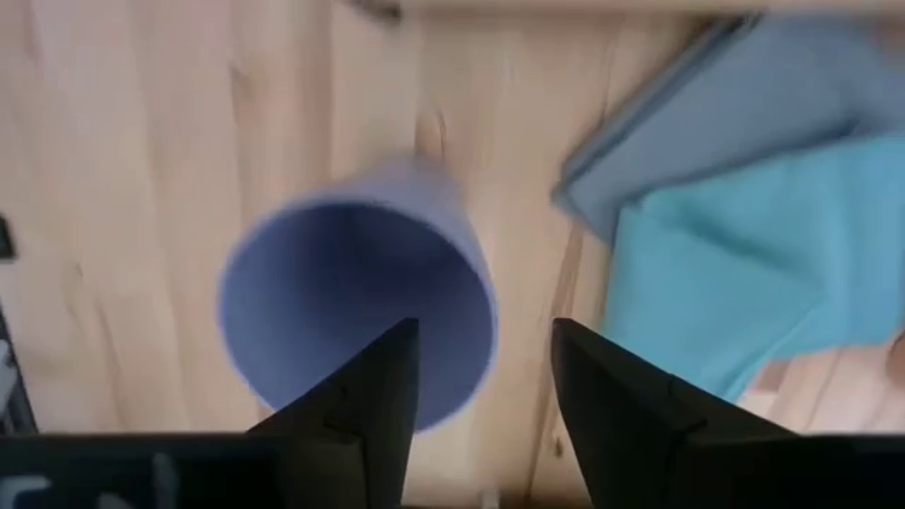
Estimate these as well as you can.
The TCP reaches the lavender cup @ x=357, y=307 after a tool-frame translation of 5.2 centimeters left, 3.9 centimeters down and 9.0 centimeters forward.
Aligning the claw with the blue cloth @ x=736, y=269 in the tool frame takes 12.8 centimeters right and 2.7 centimeters down.
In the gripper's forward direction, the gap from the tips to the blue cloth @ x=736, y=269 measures 10.8 centimeters.
